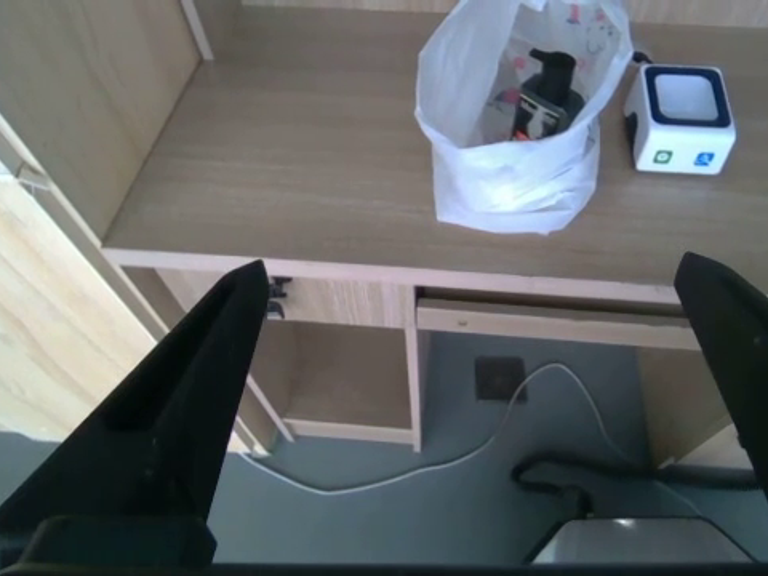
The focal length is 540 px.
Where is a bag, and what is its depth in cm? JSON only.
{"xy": [514, 186], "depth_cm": 46.9}
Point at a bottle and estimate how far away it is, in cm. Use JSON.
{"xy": [551, 104], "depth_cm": 49.7}
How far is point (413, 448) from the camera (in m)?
1.101
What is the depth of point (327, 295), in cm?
57.4
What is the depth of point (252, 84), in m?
0.670
